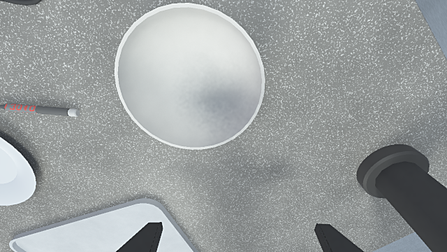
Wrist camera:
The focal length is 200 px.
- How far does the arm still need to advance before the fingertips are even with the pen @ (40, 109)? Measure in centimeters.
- The forward distance from the fingertips along the gripper's axis to the pen @ (40, 109) is 15.5 cm.
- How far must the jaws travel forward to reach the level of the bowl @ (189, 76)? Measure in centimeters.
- The gripper's remaining advance to be level with the bowl @ (189, 76) is 16.2 cm.
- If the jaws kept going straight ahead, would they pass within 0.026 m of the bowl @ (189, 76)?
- No
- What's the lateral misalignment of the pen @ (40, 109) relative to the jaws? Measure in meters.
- The left/right gap between the gripper fingers and the pen @ (40, 109) measures 0.232 m to the left.
